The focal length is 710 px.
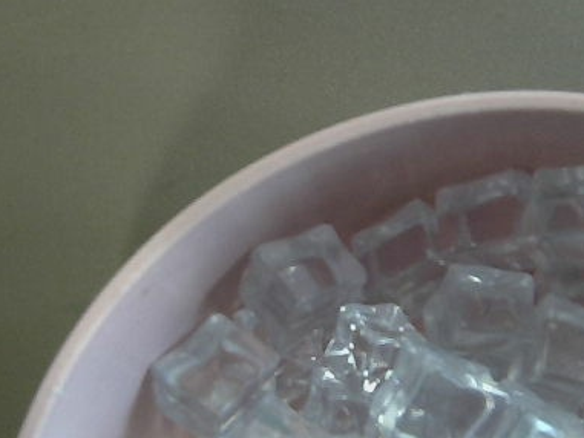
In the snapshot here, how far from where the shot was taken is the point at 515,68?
0.224 metres

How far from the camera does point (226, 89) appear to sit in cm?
22.9

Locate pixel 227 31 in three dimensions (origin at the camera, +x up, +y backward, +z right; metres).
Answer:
(0.060, -0.229, -0.020)

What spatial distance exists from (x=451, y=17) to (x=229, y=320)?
119 millimetres

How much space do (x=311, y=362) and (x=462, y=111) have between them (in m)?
0.082

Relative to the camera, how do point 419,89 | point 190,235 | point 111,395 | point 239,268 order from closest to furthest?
1. point 190,235
2. point 111,395
3. point 239,268
4. point 419,89

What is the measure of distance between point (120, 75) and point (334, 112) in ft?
0.227

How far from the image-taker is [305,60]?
22.7 centimetres

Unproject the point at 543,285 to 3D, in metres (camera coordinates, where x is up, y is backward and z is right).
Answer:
(-0.016, -0.171, 0.062)

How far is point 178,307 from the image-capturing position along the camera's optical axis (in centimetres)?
16.7

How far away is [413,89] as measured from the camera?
226mm

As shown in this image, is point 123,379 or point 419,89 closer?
point 123,379

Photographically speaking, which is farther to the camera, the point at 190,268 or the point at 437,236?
the point at 437,236

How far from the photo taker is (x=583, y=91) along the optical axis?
0.223 m

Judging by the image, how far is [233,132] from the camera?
229mm

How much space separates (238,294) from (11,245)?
0.295 ft

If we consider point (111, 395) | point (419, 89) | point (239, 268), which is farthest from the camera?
point (419, 89)

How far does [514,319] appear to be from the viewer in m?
0.173

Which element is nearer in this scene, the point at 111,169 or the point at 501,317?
the point at 501,317

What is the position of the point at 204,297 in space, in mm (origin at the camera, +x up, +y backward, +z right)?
(-20, -178, -22)

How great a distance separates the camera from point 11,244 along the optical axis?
0.233 meters

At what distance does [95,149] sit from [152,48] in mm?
37

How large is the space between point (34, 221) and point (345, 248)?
107 mm
